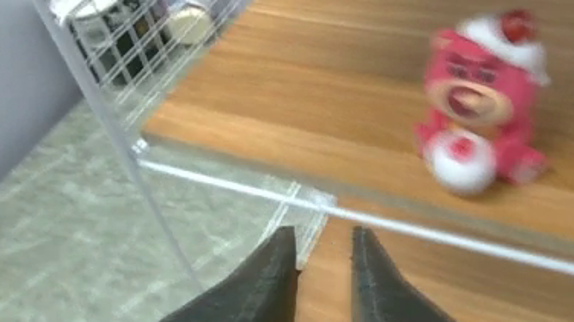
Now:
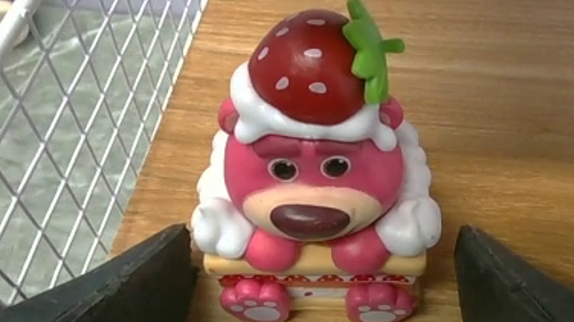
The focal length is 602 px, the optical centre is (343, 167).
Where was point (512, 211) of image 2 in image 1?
[380, 103]
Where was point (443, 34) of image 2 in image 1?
[393, 12]
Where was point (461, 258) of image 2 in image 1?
on the gripper
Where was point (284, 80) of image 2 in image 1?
moved
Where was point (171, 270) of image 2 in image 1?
on the gripper
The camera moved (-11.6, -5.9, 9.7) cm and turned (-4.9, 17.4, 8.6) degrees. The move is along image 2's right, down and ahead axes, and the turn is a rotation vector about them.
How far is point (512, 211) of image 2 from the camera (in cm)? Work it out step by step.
In image 1: (380, 103)
Lens distortion: small
Without the rotation = (380, 103) rotated by (4.9, -17.4, -8.6) degrees = (179, 56)
Shift in x = 179 - 512 = -333 px
Pixels from centre = 179 - 343 = -164 px
Depth = (focal length * move right - pixels from centre * move ahead) / shift = (602 * (-11.6) - (-164) * 9.7) / (-333) = (-6983.2 - (-1590.8)) / (-333) = -5392.4 / (-333) = 16.2 cm
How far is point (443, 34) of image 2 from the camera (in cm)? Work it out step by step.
In image 1: (393, 12)
Lens distortion: small
Without the rotation = (393, 12) rotated by (4.9, -17.4, -8.6) degrees = (178, -42)
Shift in x = 178 - 443 = -265 px
Pixels from centre = 178 - 343 = -165 px
Depth = (focal length * move right - pixels from centre * move ahead) / shift = (602 * (-11.6) - (-165) * 9.7) / (-265) = (-6983.2 - (-1600.5)) / (-265) = -5382.7 / (-265) = 20.3 cm
